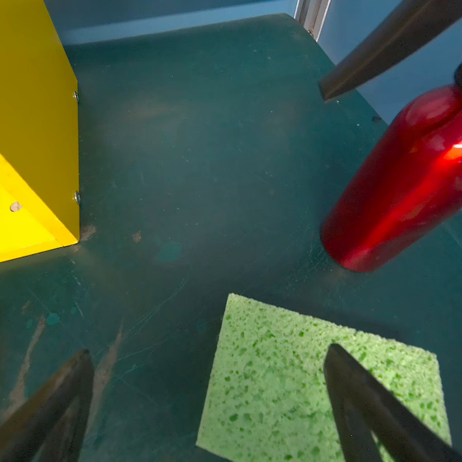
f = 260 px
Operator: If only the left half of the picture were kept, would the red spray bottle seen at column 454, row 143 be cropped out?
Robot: yes
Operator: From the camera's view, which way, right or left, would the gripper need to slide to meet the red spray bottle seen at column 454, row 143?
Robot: right
